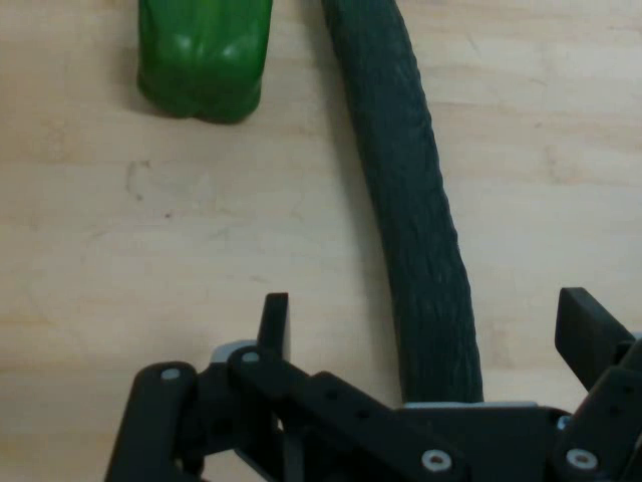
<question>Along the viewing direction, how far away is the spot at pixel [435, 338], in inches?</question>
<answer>9.2 inches from the camera.</answer>
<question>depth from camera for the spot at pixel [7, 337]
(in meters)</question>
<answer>Maybe 0.235 meters.</answer>
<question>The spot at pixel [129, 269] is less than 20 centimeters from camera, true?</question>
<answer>no</answer>
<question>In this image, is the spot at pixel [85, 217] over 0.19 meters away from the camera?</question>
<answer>yes</answer>
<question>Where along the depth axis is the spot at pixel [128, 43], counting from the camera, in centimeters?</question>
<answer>Close to 29.2 centimeters.</answer>
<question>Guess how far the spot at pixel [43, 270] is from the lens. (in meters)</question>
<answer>Somewhere near 0.245 meters.</answer>
